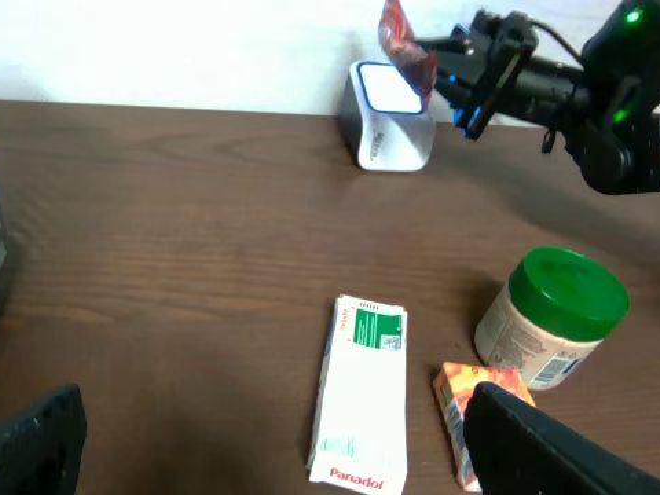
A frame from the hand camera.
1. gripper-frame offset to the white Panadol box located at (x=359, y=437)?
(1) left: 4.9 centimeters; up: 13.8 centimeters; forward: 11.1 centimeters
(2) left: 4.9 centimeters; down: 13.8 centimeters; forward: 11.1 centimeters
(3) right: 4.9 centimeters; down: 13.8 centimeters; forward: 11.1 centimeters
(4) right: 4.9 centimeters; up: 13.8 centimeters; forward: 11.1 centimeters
(3) right: 4.9 centimeters; down: 13.8 centimeters; forward: 11.1 centimeters
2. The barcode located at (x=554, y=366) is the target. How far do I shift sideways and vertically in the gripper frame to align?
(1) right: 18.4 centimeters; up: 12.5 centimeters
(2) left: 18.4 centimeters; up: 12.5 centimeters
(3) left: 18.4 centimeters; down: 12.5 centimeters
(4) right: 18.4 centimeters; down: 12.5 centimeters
(4) right: 18.4 centimeters; down: 12.5 centimeters
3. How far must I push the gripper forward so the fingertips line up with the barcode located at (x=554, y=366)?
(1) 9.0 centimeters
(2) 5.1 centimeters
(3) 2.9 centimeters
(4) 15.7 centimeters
(4) 15.7 centimeters
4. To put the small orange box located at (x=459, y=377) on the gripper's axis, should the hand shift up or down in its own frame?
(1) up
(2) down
(2) down
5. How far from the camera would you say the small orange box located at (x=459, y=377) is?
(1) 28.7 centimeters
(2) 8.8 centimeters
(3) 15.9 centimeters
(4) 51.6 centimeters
(1) 28.7 centimeters
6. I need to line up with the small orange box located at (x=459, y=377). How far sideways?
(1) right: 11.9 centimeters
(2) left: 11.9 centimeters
(1) right: 11.9 centimeters
